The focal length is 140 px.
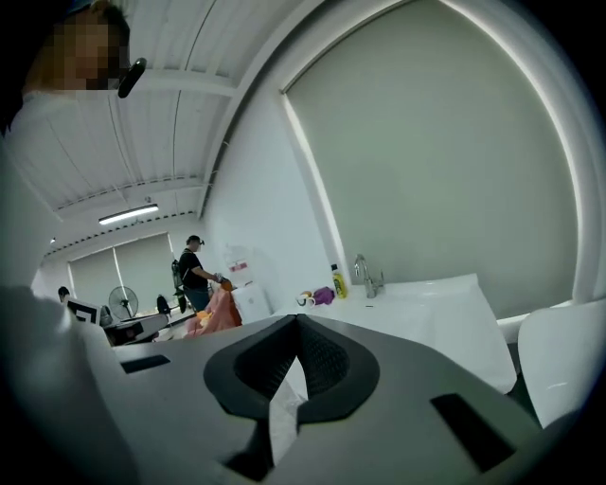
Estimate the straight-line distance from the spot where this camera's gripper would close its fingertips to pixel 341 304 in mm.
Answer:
741

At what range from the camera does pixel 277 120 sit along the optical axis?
0.932m

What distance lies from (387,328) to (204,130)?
2.485 meters

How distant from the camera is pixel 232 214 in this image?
1846 millimetres

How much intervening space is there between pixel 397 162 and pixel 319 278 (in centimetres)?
88.7

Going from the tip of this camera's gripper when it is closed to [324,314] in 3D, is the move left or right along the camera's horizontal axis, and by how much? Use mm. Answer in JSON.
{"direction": "right", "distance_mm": 131}

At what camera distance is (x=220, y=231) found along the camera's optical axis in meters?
2.389

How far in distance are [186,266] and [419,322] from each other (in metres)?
2.505

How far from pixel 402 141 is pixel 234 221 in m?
1.941

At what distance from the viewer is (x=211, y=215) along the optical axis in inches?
102.44

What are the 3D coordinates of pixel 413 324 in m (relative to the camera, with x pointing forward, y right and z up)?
(0.401, 0.406, -0.292)

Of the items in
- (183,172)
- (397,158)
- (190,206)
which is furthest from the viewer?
(190,206)

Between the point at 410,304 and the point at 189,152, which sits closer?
the point at 410,304

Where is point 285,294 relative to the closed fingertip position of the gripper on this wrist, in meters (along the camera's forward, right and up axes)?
(1.283, -0.153, -0.449)

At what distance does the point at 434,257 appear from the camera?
599mm

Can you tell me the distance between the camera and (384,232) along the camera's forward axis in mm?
771

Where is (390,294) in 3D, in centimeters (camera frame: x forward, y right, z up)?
(64.2, 45.6, -25.6)

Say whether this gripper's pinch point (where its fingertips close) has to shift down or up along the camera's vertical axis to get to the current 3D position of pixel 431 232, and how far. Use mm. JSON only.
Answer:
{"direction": "up", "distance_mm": 113}

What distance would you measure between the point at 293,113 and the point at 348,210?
38.97 inches

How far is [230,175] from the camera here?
1666mm

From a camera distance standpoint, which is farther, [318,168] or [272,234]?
[272,234]

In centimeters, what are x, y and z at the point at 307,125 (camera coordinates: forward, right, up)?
(94.2, 4.6, 93.8)

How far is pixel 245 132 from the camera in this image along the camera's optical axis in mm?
1252

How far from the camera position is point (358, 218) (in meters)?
0.865

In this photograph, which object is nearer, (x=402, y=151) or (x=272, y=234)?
(x=402, y=151)

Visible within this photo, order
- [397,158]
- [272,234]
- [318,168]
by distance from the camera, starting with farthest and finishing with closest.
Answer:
[272,234]
[318,168]
[397,158]

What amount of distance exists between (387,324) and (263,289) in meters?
1.487
